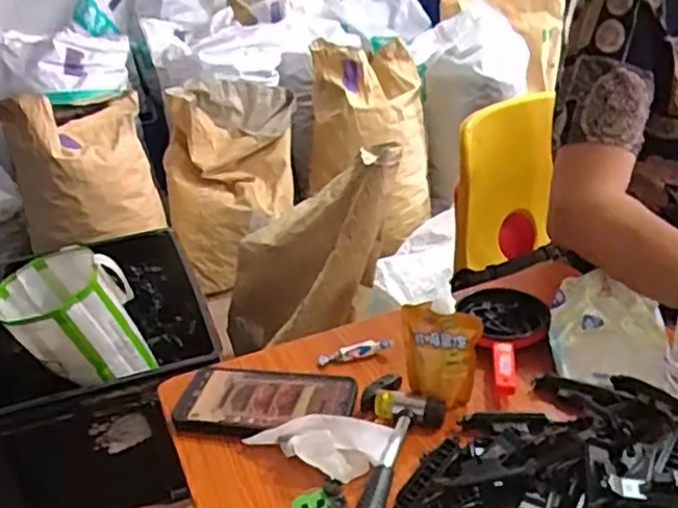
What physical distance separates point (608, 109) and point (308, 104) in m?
1.610

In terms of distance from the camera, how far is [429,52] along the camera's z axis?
7.518ft

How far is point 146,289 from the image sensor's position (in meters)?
1.690

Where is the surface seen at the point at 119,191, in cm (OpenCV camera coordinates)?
(-56.9, -16.3, 179.6)

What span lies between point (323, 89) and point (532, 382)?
1.583 m

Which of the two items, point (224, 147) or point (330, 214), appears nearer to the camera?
point (330, 214)

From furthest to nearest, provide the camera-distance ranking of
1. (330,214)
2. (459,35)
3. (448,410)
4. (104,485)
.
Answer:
(459,35) > (330,214) > (104,485) > (448,410)

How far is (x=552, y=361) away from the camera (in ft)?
2.180

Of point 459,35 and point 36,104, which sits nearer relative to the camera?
point 36,104

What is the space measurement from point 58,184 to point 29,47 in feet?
2.508

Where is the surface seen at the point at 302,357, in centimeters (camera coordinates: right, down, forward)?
(-3.9, 11.1, 74.0)

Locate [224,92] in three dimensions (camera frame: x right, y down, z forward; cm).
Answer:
(-35.0, -49.3, 212.9)

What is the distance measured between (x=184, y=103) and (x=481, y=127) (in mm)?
1392

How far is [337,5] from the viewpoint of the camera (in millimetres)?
2763

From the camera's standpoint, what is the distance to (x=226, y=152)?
2115mm

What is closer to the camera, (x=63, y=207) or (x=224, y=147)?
(x=63, y=207)

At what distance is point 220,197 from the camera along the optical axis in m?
2.138

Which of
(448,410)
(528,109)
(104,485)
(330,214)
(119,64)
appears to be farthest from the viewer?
(119,64)

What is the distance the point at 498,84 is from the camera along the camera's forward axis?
2.171 meters

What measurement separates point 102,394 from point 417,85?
4.431ft

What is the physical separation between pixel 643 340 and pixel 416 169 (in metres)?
1.553

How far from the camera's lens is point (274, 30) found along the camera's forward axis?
8.130 ft

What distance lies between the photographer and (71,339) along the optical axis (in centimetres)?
118.5
